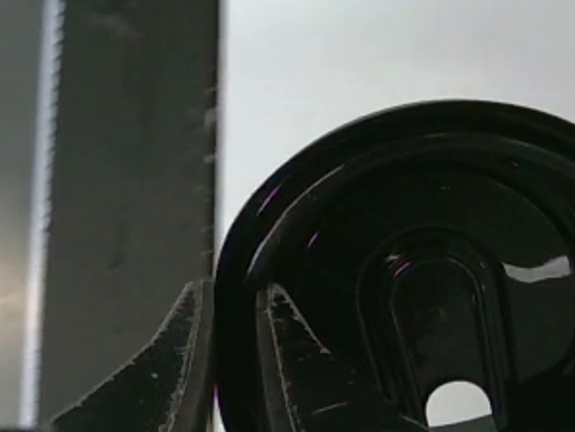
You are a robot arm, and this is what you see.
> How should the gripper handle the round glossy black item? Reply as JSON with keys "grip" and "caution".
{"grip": "pinch the rim gently between the two fingers", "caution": "use light force so the rim doesn't bend or slip"}
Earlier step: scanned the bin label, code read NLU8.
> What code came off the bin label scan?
The code was NLU8
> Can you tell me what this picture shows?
A close wrist-camera view of two dark gripper fingers at the rim of a round, glossy black lid-like object with a white hole in it, next to a dark vertical strip and a pale surface.
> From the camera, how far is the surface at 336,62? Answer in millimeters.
454 mm
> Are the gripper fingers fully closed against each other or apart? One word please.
Apart
